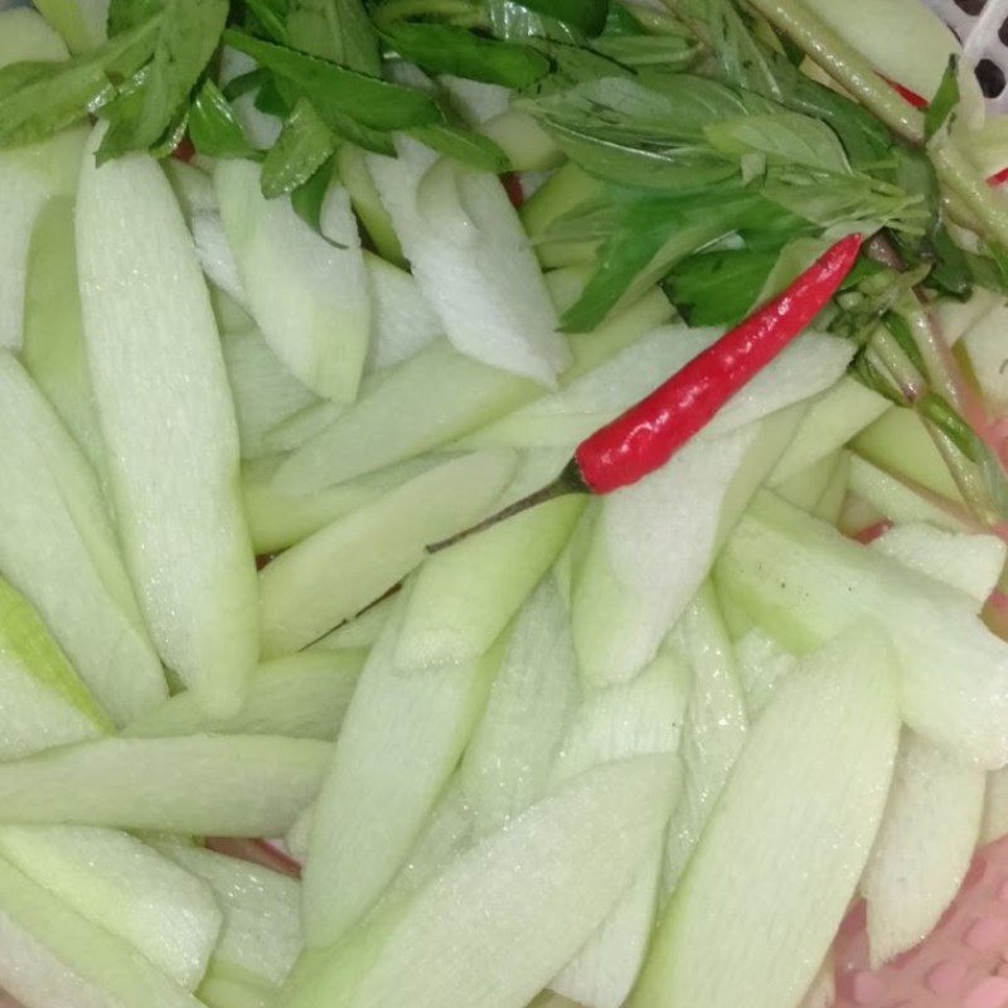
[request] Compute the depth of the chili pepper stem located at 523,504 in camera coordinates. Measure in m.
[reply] Looks like 0.293 m.
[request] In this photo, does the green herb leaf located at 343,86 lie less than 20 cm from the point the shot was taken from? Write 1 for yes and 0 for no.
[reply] 0
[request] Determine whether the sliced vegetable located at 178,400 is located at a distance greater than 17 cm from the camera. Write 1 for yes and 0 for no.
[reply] 1
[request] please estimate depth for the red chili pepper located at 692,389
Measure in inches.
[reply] Close to 11.7 in.
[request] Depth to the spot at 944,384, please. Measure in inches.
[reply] Depth: 12.1 in.
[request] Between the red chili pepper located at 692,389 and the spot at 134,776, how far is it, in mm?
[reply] Around 107 mm, point to point.
